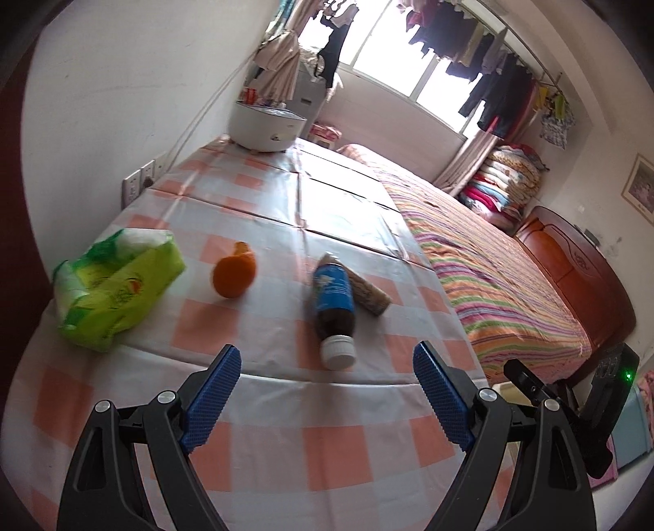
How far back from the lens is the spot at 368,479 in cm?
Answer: Its depth is about 15.7 centimetres.
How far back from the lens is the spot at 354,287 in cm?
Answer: Its depth is about 30.6 centimetres.
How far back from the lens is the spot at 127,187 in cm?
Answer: Its depth is about 47.3 centimetres.
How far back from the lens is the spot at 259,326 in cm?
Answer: Its depth is about 23.2 centimetres.
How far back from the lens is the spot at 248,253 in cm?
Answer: Its depth is about 24.5 centimetres.
